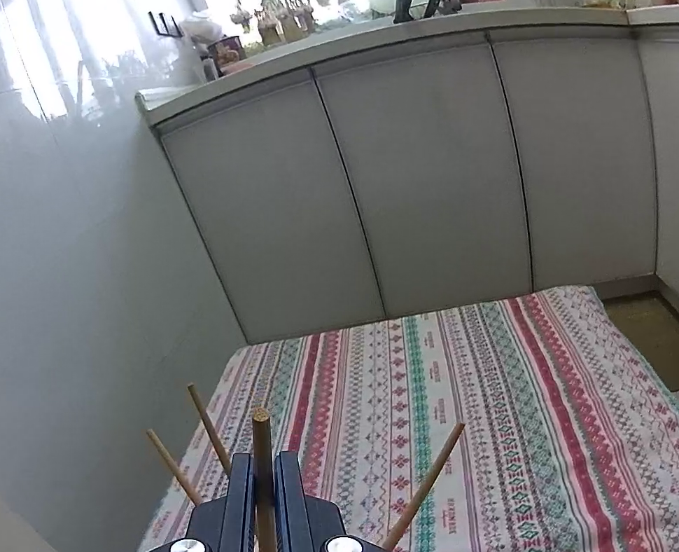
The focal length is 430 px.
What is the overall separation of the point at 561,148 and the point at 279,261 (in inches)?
29.98

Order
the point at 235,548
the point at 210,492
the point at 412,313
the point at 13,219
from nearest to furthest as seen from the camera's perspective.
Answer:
the point at 235,548 → the point at 210,492 → the point at 13,219 → the point at 412,313

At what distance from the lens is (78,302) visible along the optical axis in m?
0.599

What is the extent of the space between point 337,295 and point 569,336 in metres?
0.680

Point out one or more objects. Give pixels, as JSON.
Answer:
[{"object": "chopstick", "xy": [261, 445]}]

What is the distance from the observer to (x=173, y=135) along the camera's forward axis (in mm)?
961

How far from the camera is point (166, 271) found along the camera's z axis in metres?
0.880

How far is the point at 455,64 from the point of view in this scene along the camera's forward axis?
2.801 feet

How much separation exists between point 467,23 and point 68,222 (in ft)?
2.881

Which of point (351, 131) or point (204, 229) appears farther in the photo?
point (204, 229)

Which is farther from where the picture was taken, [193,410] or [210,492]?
[193,410]

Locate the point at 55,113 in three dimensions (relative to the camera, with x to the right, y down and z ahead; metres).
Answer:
(-0.485, -0.322, 0.618)

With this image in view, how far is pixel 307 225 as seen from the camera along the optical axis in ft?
3.422

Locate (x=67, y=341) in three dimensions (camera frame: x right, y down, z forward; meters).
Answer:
(-0.411, 0.087, 0.557)

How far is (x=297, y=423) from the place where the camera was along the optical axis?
508 millimetres

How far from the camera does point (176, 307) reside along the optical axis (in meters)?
0.886

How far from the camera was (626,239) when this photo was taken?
3.187 feet
